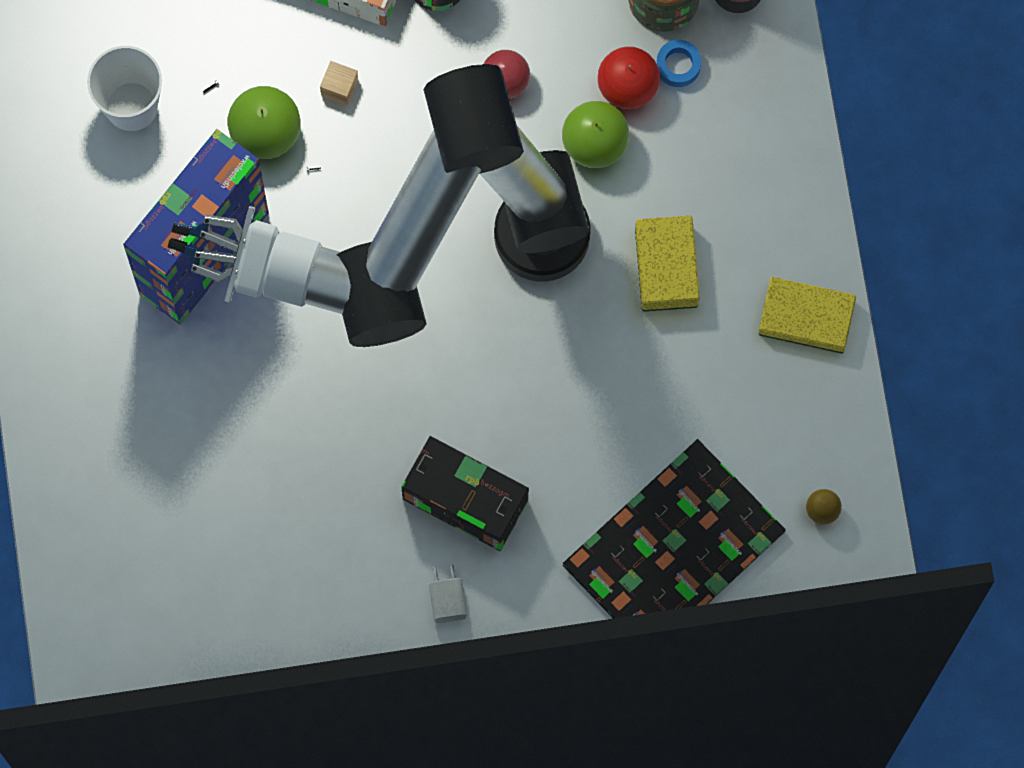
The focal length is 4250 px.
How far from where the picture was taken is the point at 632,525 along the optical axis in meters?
4.74

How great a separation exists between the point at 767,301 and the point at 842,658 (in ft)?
1.51

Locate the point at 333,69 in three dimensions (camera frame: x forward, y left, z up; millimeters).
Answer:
(4848, 204, 359)

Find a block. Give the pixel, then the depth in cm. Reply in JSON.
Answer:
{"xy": [339, 82], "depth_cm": 484.4}

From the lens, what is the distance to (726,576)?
15.516ft

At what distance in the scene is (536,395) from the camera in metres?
4.79

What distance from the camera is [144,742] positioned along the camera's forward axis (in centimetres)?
439.6

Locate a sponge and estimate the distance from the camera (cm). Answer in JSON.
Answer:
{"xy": [667, 263], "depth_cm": 478.9}

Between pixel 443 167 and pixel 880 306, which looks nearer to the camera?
pixel 443 167

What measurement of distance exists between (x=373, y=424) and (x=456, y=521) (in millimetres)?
157

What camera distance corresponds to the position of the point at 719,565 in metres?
4.73

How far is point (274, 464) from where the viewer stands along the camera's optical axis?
15.659ft

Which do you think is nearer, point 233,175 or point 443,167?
point 443,167

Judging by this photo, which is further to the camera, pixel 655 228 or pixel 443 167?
pixel 655 228

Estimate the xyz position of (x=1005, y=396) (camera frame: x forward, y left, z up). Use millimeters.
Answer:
(5768, -670, -17)

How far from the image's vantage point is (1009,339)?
5787 millimetres

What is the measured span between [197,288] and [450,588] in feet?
1.45

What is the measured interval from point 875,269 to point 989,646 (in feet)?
1.78

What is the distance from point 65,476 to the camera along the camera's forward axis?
187.76 inches
